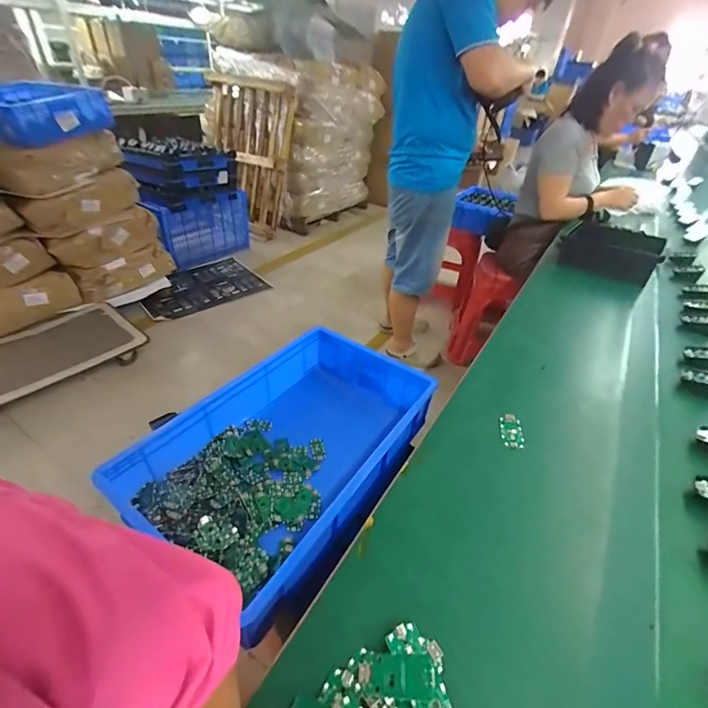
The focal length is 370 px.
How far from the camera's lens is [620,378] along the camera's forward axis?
0.71 meters

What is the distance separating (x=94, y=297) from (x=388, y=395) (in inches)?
73.04

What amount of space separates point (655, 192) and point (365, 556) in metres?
2.17

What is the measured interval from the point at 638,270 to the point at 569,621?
3.380ft

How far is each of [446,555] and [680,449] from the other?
0.41m

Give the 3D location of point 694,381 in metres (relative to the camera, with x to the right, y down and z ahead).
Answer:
(0.608, 0.049, 0.665)

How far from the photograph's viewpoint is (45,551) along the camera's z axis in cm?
17.6

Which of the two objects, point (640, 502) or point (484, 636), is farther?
point (640, 502)

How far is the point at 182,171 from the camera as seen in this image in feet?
7.20

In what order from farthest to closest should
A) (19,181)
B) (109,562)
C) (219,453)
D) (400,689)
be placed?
(19,181) > (219,453) > (400,689) > (109,562)

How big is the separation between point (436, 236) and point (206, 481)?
1.22 metres

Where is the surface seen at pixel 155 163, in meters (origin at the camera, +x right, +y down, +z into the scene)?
(-1.117, -1.072, 2.104)

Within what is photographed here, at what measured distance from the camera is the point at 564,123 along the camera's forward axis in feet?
4.53

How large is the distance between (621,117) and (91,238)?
7.605 feet

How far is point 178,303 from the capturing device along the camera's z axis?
217.0cm

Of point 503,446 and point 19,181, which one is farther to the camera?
point 19,181

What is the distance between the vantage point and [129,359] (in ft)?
5.59

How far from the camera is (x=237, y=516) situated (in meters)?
0.74

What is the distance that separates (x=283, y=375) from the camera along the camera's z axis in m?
1.00

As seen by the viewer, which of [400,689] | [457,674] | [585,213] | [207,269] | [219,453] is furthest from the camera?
[207,269]

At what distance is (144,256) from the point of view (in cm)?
204.2

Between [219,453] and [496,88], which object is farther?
[496,88]

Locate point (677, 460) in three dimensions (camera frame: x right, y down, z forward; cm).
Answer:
(48.1, 15.8, 55.4)
